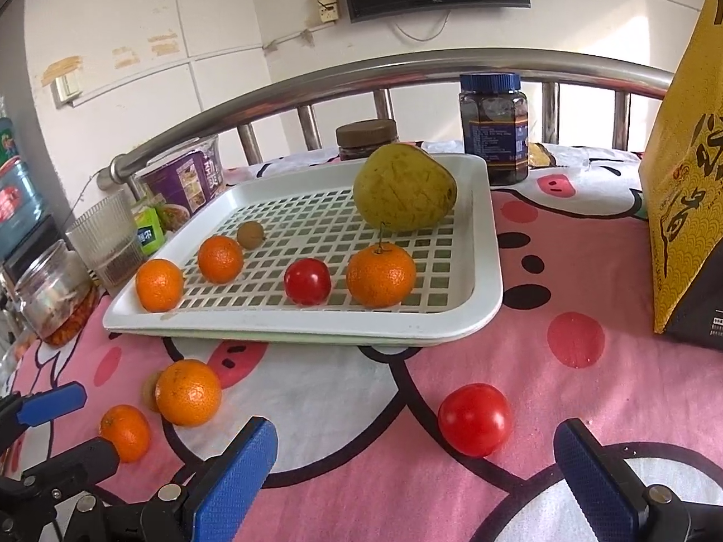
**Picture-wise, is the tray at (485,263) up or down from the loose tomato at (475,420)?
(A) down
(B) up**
B

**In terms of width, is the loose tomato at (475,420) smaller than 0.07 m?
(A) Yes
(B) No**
A

